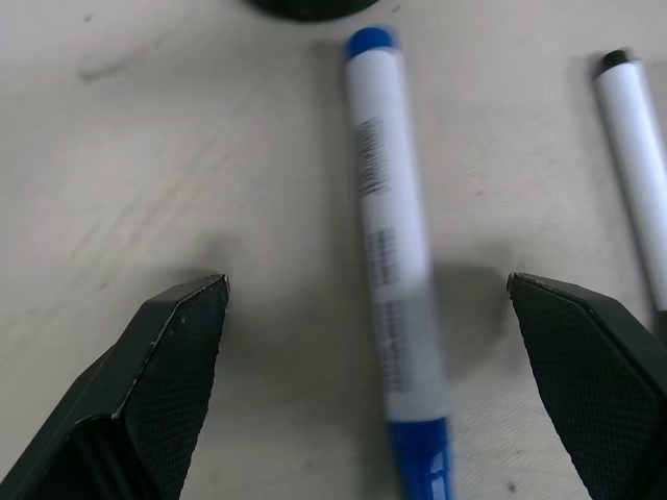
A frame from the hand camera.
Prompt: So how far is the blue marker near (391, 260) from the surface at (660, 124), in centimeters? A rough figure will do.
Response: 9 centimeters

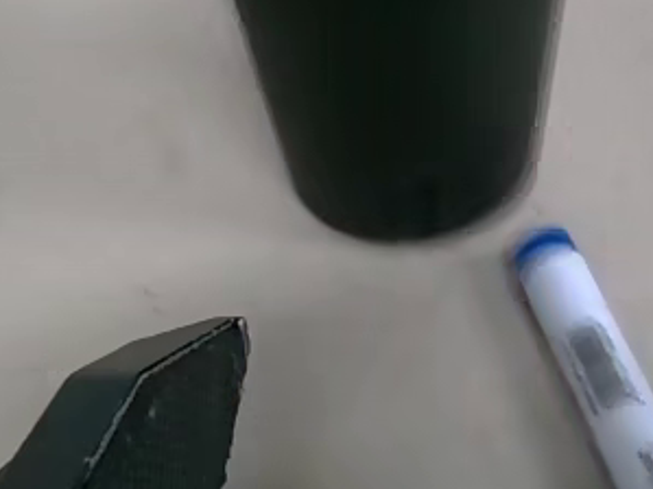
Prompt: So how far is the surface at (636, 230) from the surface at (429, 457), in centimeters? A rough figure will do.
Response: 8 centimeters

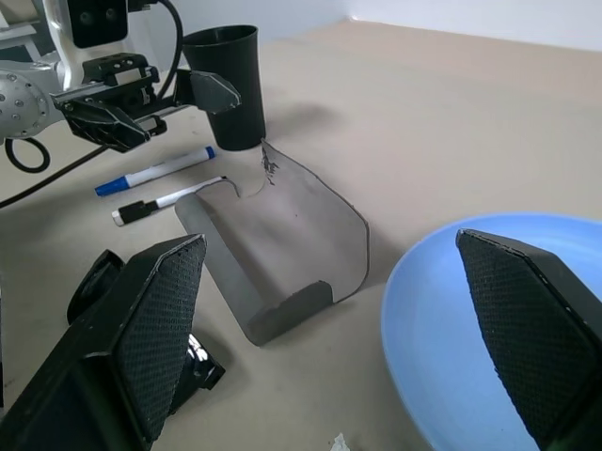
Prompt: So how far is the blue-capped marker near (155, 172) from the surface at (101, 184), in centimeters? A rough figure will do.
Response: 6 centimeters

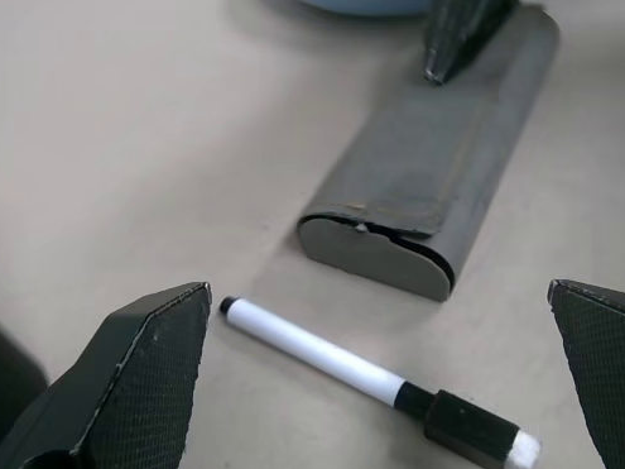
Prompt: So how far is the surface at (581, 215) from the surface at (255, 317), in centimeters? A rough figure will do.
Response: 13 centimeters

